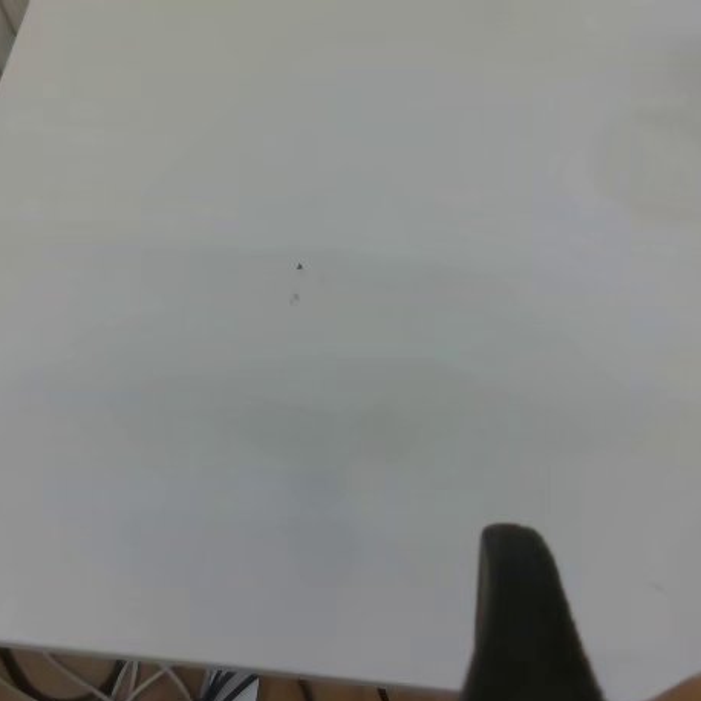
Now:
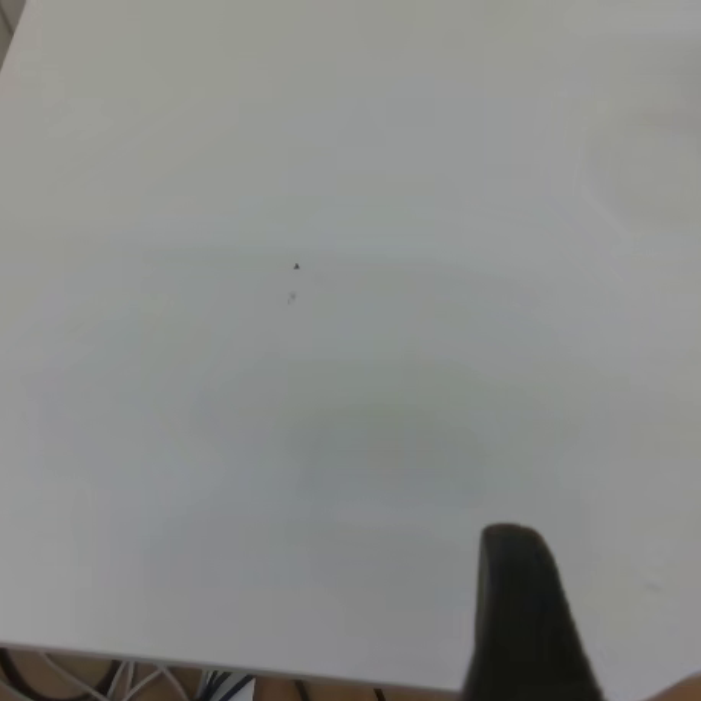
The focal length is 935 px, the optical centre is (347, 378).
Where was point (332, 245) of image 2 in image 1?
[334, 245]
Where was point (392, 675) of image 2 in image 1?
[393, 676]
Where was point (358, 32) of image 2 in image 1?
[361, 32]
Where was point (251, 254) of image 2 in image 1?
[253, 254]
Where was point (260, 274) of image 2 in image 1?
[262, 274]
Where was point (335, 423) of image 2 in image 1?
[337, 423]
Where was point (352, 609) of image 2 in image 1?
[354, 610]
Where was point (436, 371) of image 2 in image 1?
[439, 371]
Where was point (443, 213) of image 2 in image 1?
[445, 213]
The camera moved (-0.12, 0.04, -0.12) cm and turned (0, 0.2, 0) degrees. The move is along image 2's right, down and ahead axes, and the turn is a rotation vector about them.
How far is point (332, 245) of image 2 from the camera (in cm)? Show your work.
In image 1: (334, 245)
Lens distortion: small
Corrected for the turn = (334, 245) rotated by (0, -0.2, 0) degrees = (331, 245)
Parallax in x = 331 − 332 = -1 px, too small to triangulate
Depth by eye ≈ 55.4 cm
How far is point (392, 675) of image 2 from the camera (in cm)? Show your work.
In image 1: (393, 676)
Lens distortion: small
Corrected for the turn = (393, 676) rotated by (0, -0.2, 0) degrees = (390, 676)
Parallax in x = 390 − 392 = -2 px, too small to triangulate
Depth by eye ≈ 44.6 cm
